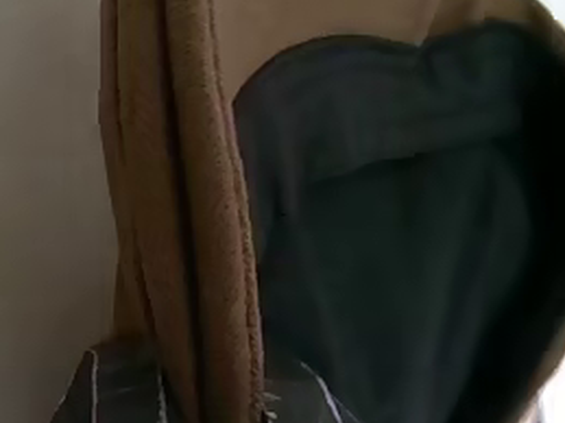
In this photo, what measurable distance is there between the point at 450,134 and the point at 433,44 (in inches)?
0.76

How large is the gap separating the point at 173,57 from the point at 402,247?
0.119 m

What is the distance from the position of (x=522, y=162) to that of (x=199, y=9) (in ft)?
0.497

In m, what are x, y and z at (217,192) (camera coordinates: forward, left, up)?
(0.073, 0.006, 0.001)

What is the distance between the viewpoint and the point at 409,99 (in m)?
0.190

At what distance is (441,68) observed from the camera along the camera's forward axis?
7.82 inches

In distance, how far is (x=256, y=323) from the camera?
74 mm

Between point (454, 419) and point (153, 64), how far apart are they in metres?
0.138

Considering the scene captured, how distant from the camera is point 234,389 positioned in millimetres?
73

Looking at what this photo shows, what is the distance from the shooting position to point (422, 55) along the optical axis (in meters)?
0.193

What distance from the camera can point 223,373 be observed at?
72 mm

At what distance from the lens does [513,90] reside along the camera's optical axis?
0.702ft

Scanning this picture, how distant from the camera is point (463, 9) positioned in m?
0.206

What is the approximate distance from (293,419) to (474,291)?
0.430 ft

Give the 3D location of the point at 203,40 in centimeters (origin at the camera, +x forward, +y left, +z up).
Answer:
(7.5, 0.7, 1.4)

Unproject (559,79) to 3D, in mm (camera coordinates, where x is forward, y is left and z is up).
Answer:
(219, -62, 29)

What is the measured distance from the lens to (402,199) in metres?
0.189
